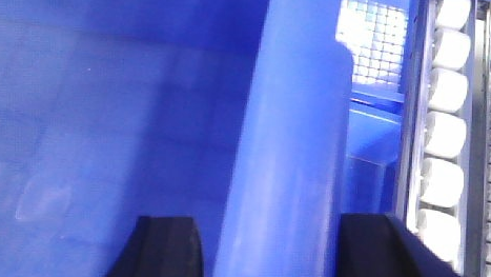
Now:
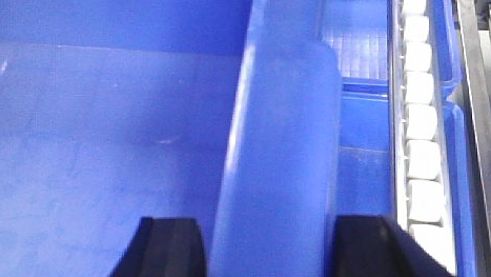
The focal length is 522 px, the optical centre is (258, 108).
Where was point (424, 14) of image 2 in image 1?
[458, 110]
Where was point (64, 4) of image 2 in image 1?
out of view
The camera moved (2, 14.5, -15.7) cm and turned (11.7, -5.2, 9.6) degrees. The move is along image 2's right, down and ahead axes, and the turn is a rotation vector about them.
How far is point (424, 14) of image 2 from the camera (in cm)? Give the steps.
Same point in image 1: (458, 110)
Lens distortion: small
Corrected for the turn = (458, 110) rotated by (-11.7, 5.2, -9.6) degrees = (525, 180)
Shift in y = 180 - 14 = 166 px
Pixels from centre = 180 - 108 = 72 px
Depth = (focal length × move down - pixels from centre × move ahead) / shift = (522 × 14.5 - 72 × (-15.7)) / 166 = (7569 - (-1130.4)) / 166 = 8699.4 / 166 = 52.4 cm
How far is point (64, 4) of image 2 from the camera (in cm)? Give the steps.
Same point in image 1: out of view, so can't triangulate
Estimated depth ≈ 29.7 cm
